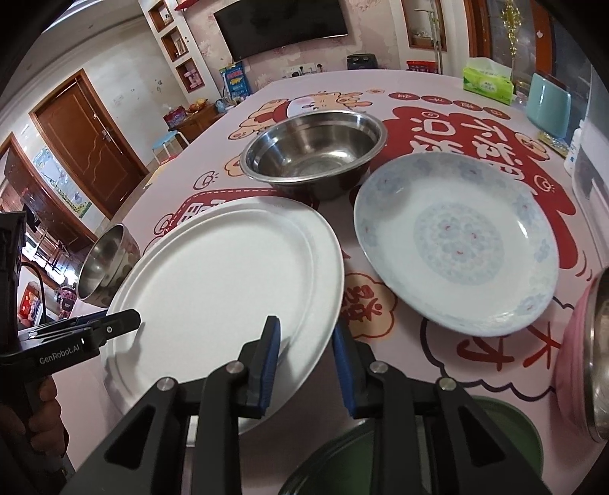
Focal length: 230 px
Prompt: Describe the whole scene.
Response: Black gripper jaws with blue tips reach over a table with a pink, red-patterned cover, where a plain white plate, a patterned plate, metal bowls and a green dish are set out. Another black gripper, held by a hand, comes in from the left. Behind the table is a room with brown wooden doors, wall shelves and a dark TV screen on the wall.

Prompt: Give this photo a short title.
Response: Gripper among the dishes

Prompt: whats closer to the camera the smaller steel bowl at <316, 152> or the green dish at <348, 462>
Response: The green dish.

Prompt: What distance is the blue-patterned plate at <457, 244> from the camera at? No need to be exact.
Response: 16 centimetres.

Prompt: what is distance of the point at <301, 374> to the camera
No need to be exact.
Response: 10 centimetres.

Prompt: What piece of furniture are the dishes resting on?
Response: Table

